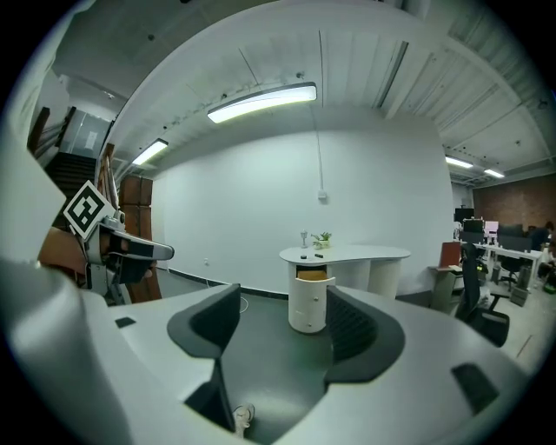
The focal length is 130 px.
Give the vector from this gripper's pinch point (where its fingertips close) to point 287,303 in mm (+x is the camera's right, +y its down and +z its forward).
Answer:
(80, 1010, 1442)

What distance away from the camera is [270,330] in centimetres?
107.8

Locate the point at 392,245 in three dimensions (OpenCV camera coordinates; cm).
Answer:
(132.2, 28.2, 128.8)

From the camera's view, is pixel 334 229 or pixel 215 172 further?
pixel 215 172

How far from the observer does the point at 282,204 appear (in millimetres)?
1614

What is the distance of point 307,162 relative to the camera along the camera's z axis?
1.533 meters

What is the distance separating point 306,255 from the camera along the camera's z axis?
102.0 cm

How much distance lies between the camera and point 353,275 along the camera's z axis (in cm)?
134.8

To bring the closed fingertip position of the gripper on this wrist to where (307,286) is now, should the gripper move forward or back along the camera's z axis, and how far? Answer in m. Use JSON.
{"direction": "forward", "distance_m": 0.638}

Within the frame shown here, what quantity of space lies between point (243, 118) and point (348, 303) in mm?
2451

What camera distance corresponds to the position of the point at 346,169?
1.421 m

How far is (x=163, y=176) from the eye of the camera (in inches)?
89.38

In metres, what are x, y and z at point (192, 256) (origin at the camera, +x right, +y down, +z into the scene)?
(-1.576, 0.618, 2.032)

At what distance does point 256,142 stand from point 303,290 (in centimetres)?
188.1

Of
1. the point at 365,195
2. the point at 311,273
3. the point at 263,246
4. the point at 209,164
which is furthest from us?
the point at 209,164

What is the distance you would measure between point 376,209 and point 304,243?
0.946 m

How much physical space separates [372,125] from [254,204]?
1.921m

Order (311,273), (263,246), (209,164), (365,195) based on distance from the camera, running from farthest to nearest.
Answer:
(209,164) → (263,246) → (365,195) → (311,273)

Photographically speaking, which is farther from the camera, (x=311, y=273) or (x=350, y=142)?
(x=350, y=142)

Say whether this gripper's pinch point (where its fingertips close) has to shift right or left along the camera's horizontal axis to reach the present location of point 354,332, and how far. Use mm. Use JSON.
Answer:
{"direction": "right", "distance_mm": 46}

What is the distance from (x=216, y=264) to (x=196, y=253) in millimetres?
469

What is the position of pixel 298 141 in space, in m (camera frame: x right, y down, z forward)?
(0.221, -1.054, 1.554)

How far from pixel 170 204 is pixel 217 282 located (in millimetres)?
1808

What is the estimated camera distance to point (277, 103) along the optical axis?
1.108 metres

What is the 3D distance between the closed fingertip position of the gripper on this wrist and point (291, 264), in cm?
104.2

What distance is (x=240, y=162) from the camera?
69.29 inches
